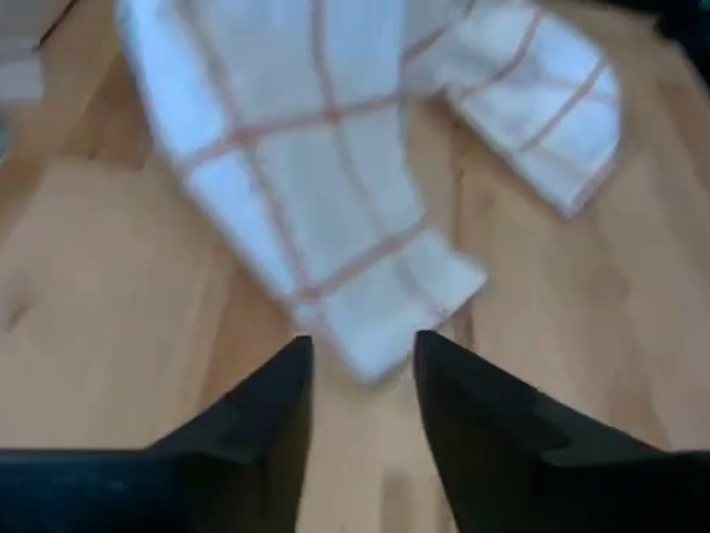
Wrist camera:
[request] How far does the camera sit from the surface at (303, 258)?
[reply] I'd estimate 7.9 inches.
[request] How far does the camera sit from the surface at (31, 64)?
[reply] I'd estimate 10.6 inches.
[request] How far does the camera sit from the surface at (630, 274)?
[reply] I'd estimate 11.2 inches.
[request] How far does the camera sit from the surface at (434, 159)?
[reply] I'd estimate 12.0 inches.
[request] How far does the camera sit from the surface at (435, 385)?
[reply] I'd estimate 3.7 inches.
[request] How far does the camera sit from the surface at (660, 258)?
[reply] I'd estimate 11.8 inches.
